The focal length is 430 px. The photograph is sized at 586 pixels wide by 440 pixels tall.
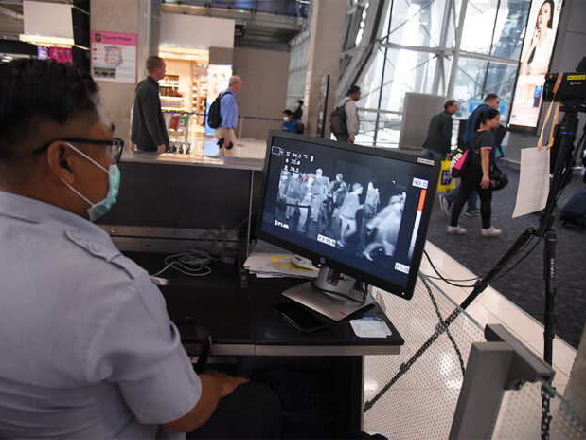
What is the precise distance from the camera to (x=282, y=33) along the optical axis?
15.9 metres

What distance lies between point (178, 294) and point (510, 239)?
14.8ft

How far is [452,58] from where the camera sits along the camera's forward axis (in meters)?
10.9

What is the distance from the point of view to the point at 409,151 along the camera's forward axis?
8.66 meters

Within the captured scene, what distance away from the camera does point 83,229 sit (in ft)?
2.78

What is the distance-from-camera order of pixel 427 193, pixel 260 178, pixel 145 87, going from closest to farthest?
1. pixel 427 193
2. pixel 260 178
3. pixel 145 87

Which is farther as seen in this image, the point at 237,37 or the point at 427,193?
the point at 237,37

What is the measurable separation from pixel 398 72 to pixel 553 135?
1018 centimetres

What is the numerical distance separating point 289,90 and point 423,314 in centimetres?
1666

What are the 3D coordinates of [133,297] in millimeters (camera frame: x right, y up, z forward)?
(-280, -136, 749)

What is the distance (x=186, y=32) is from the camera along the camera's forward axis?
11.4 metres

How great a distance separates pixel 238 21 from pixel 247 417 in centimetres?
1419

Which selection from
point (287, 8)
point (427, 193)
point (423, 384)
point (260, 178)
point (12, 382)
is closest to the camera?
point (12, 382)

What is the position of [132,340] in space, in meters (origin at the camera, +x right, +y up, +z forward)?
(-0.28, -0.21, 0.74)

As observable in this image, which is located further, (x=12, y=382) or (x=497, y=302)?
(x=497, y=302)

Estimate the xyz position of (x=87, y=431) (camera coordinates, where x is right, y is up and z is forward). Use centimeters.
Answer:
(-38, -39, 79)

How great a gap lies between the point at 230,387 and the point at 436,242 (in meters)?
4.03

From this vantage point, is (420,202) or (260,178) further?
(260,178)

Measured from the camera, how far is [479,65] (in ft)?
37.9

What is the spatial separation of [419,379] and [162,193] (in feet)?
4.26

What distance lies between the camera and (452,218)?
503 cm

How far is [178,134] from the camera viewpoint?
30.9 ft

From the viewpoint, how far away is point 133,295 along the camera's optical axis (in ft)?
2.45
